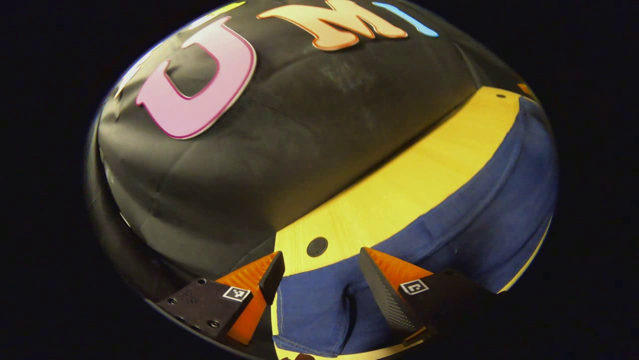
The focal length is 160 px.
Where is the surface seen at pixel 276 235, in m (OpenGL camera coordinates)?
(-0.159, -0.227, -0.557)

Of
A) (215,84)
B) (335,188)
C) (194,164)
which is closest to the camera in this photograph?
(215,84)

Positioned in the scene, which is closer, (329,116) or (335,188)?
(329,116)

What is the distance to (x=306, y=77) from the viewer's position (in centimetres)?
30.6

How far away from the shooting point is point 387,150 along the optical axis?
1.574ft

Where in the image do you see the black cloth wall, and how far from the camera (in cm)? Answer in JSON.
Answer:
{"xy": [299, 125], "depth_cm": 37.8}

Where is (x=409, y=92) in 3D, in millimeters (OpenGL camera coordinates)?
(289, 329, -374)

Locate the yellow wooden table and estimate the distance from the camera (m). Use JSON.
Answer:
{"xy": [399, 190], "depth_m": 0.369}

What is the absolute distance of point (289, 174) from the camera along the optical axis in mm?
457

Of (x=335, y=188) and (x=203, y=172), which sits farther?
(x=335, y=188)

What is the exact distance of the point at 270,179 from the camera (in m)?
0.451

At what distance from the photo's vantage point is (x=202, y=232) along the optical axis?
0.456 meters

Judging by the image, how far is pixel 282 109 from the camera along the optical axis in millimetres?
343

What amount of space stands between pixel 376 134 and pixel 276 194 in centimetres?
37.3

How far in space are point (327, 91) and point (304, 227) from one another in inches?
17.80

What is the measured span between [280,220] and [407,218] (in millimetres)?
413

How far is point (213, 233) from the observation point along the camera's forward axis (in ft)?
1.559

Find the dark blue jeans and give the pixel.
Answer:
(464, 220)

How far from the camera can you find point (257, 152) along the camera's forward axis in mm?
394

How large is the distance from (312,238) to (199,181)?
0.395 m
